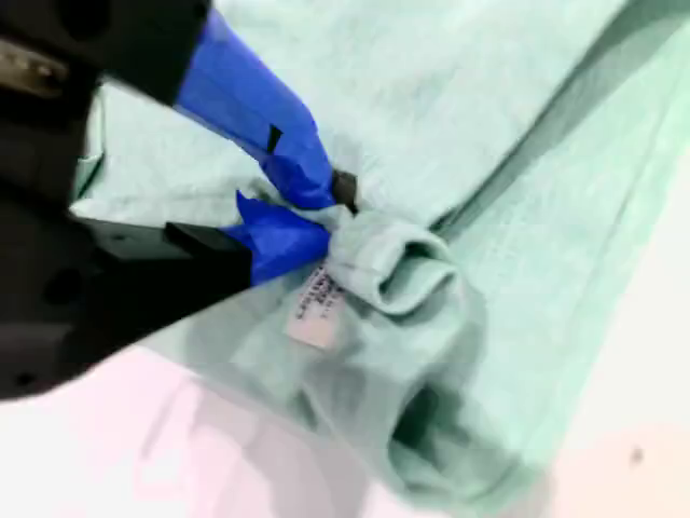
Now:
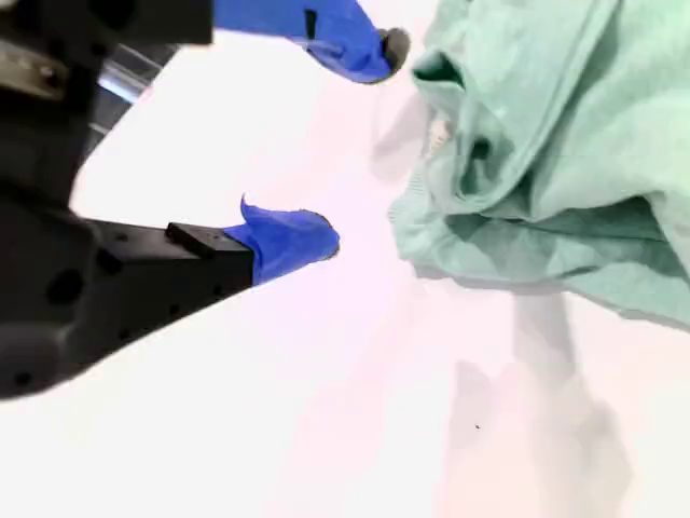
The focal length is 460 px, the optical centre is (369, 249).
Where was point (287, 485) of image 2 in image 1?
out of view
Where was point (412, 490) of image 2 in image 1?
out of view
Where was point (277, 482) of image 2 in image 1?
out of view
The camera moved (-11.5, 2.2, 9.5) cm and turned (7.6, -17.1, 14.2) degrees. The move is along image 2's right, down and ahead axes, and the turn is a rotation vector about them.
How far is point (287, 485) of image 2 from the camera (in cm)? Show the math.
In image 1: out of view, so can't triangulate
Estimated depth ≈ 21.1 cm
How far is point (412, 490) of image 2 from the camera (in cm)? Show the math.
In image 1: out of view, so can't triangulate
Estimated depth ≈ 16.3 cm
